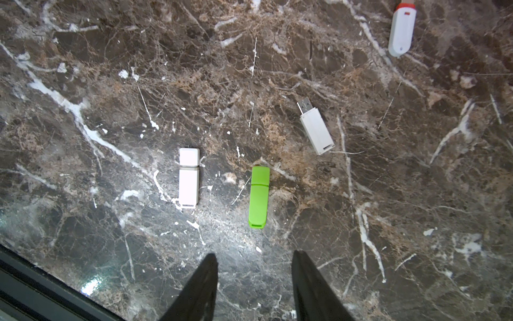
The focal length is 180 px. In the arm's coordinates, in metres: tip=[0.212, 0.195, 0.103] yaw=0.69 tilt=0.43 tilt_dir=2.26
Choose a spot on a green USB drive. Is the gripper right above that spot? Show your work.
Green USB drive: pixel (259, 195)
Going straight down, the gripper lands at: (256, 210)
Gap right in the image ~ 0.003 m
Gap up in the image ~ 0.013 m
Image right, in the arm's axes = (cos(yaw), sin(yaw)) = (cos(0.69), sin(0.69)) = (0.771, 0.637)
Image up, in the arm's axes = (-sin(yaw), cos(yaw)) = (-0.637, 0.771)
Move = gap right * image right + gap up * image up = 0.003 * (0.771, 0.637) + 0.013 * (-0.637, 0.771) = (-0.006, 0.012) m
New position = tip + move = (0.212, 0.195) + (-0.006, 0.012) = (0.206, 0.207) m
Length of the move = sqrt((-0.006)**2 + 0.012**2) = 0.013 m
Lined up (within 0.02 m)? 0.013 < 0.02, so yes
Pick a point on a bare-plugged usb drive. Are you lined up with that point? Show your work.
Bare-plugged usb drive: pixel (312, 122)
Going straight down, the gripper lands at: (256, 210)
Gap right in the image ~ 0.055 m
Gap up in the image ~ 0.082 m
Image right, in the arm's axes = (cos(yaw), sin(yaw)) = (cos(0.69), sin(0.69)) = (0.771, 0.637)
Image up, in the arm's axes = (-sin(yaw), cos(yaw)) = (-0.637, 0.771)
Move = gap right * image right + gap up * image up = 0.055 * (0.771, 0.637) + 0.082 * (-0.637, 0.771) = (-0.010, 0.098) m
New position = tip + move = (0.212, 0.195) + (-0.010, 0.098) = (0.202, 0.293) m
Length of the move = sqrt((-0.010)**2 + 0.098**2) = 0.099 m
Lined up (within 0.02 m)? 0.099 >= 0.02, so no
